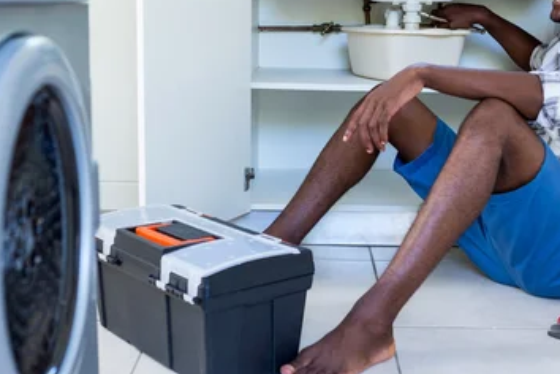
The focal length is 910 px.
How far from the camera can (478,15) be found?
8.06ft

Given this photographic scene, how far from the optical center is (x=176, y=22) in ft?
6.71

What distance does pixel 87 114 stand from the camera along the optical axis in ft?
3.31

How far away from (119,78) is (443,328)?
1056 millimetres

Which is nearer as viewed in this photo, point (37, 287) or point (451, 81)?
point (37, 287)

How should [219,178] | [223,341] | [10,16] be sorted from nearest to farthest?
[10,16] < [223,341] < [219,178]

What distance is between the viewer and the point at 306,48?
9.24 feet

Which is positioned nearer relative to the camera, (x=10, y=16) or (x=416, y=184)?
(x=10, y=16)

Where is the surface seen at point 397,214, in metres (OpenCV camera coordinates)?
(0.31, 0.07, 2.40)

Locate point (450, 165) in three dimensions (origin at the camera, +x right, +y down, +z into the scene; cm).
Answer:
(31, -4, 167)

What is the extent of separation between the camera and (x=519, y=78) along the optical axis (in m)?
1.75

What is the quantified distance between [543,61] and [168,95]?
36.4 inches

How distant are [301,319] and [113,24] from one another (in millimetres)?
1071

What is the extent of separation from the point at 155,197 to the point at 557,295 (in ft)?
3.01

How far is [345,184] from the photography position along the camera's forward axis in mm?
2033

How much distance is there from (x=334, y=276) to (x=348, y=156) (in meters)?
0.32

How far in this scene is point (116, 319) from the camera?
178 centimetres

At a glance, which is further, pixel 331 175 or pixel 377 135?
pixel 331 175

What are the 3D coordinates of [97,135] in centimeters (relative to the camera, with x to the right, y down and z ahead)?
(-48, -13, 238)

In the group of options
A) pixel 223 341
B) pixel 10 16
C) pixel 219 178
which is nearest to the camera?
pixel 10 16

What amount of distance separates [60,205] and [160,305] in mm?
707

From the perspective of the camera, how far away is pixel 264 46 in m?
2.83

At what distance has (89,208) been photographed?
98 cm
